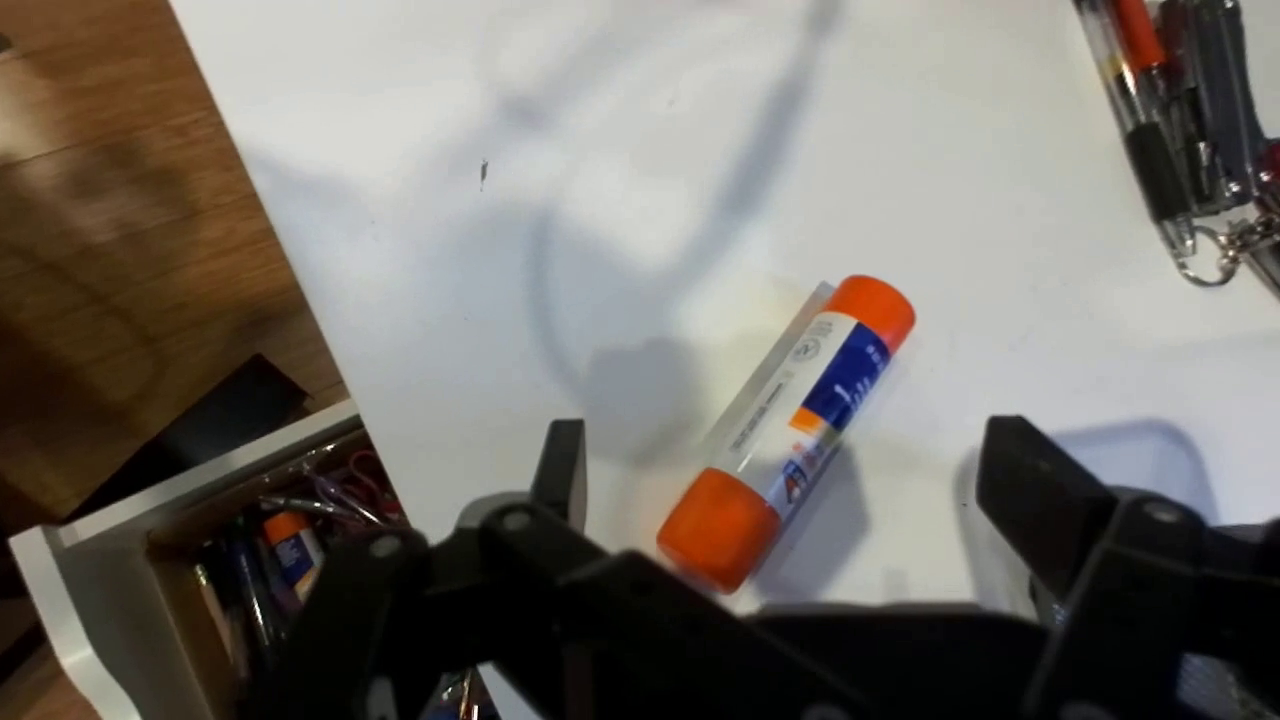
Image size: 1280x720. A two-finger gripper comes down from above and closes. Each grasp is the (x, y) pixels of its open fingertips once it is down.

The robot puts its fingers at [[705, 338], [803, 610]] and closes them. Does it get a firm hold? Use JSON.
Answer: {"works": true}

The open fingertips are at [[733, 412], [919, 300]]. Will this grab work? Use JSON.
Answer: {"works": false, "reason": "finger_hits_object"}

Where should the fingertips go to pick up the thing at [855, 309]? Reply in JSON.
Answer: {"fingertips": [[715, 381], [840, 478]]}

